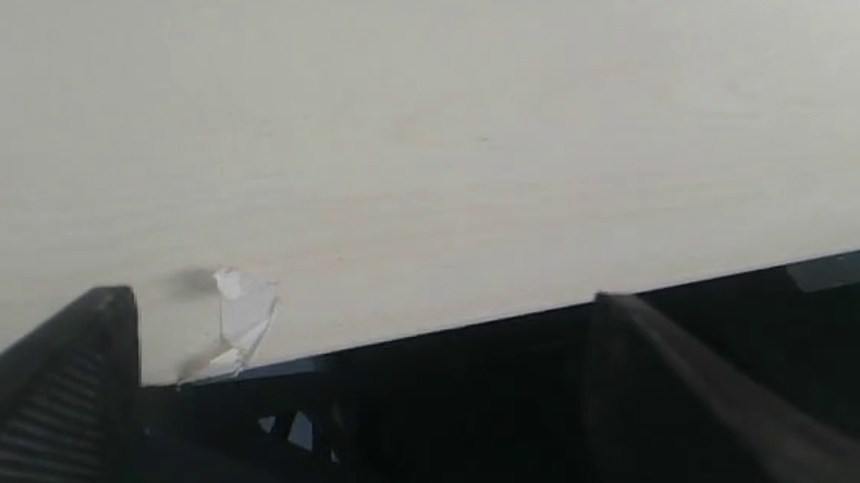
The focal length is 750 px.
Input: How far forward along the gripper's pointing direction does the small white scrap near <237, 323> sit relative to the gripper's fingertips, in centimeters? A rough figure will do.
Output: 12
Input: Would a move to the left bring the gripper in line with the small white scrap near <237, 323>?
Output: Yep
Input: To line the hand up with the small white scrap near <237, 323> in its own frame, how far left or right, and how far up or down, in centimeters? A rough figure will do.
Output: 5 left, then 8 down
